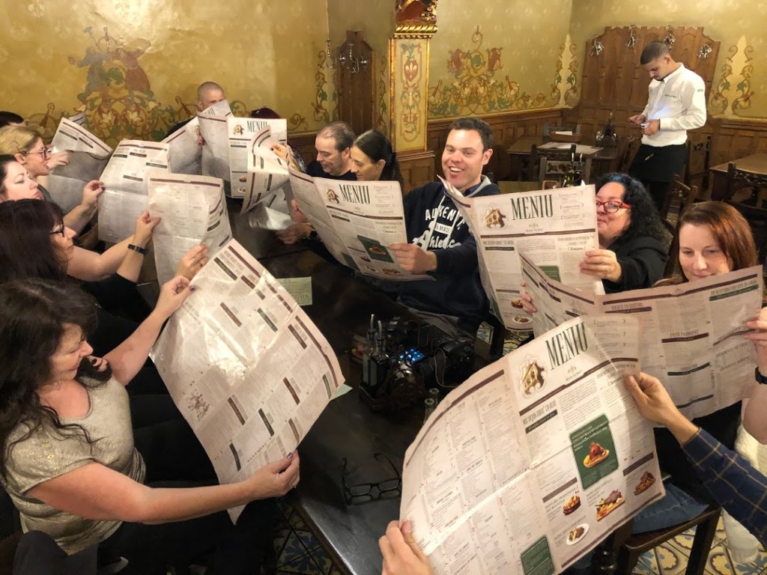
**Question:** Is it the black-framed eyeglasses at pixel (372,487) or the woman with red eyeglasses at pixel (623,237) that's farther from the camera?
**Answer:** the woman with red eyeglasses

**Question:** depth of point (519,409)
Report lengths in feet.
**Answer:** 4.5 ft

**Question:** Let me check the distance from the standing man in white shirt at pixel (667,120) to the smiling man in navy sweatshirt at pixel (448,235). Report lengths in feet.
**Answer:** 7.9 ft

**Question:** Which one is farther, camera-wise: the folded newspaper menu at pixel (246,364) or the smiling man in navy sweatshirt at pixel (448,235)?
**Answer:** the smiling man in navy sweatshirt

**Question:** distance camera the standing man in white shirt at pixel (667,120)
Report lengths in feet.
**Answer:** 14.4 ft

